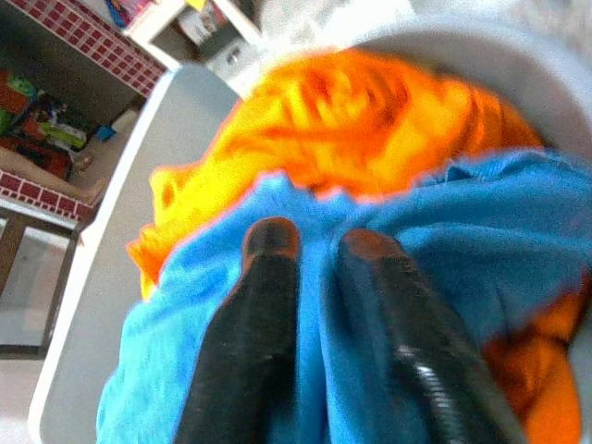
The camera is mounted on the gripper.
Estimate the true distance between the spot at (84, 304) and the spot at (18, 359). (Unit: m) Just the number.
0.706
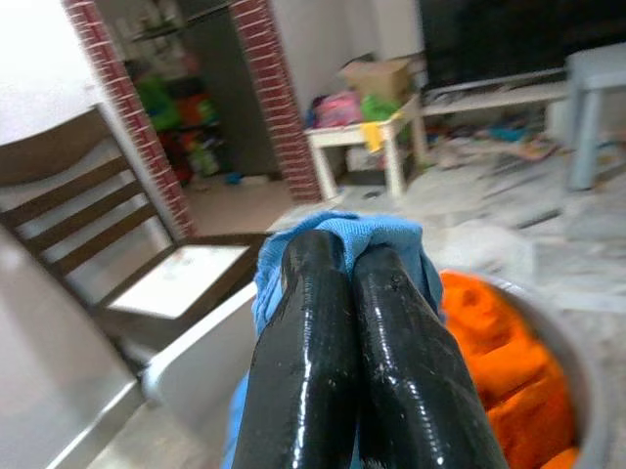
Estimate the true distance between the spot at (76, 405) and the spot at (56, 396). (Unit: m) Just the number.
0.065
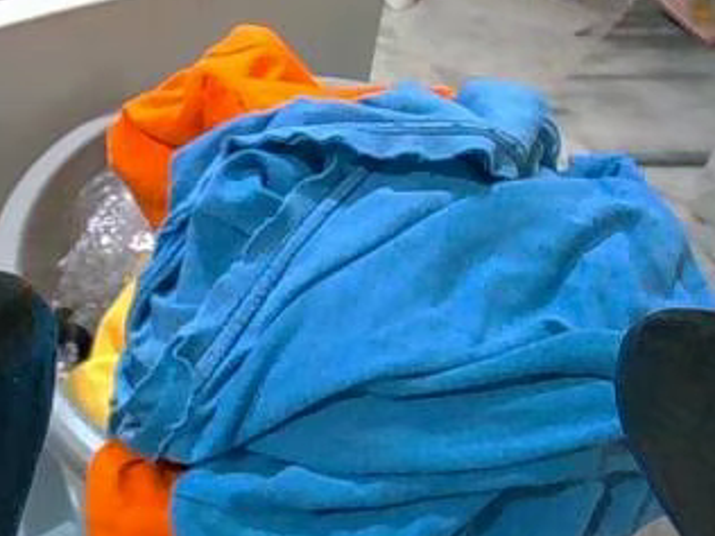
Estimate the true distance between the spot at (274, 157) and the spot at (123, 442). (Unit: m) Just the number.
0.120
